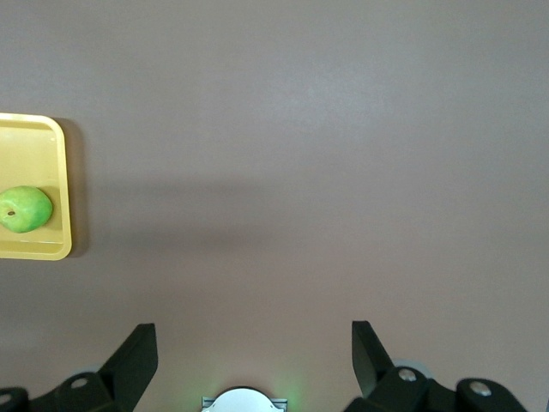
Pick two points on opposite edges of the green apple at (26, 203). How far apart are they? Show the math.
Real size: about 8.1 cm
Opposite edges: (26, 185), (26, 232)
Apparent size = 232 - 185 = 47 px
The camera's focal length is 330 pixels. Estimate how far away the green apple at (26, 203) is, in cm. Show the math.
Distance from the camera = focal length * real size / apparent size = 330 * 8.1 / 47 = 56.9 cm
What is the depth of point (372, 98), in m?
0.589
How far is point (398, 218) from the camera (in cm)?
63.8
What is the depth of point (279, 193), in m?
0.626
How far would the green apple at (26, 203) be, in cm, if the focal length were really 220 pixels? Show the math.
Distance from the camera = focal length * real size / apparent size = 220 * 8.1 / 47 = 37.9 cm
